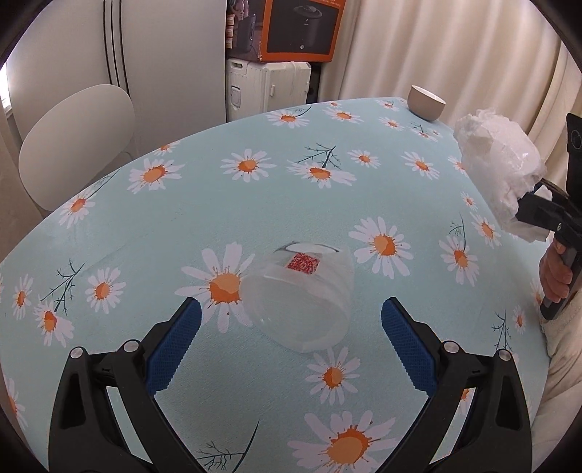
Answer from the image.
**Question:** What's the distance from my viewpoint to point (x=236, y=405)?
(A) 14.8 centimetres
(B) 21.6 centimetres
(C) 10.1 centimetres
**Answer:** C

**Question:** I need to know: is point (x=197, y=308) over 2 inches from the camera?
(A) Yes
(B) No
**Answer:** A

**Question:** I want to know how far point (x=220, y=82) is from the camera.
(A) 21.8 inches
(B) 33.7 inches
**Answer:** B

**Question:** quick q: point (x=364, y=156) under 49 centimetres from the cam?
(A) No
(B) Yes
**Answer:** B

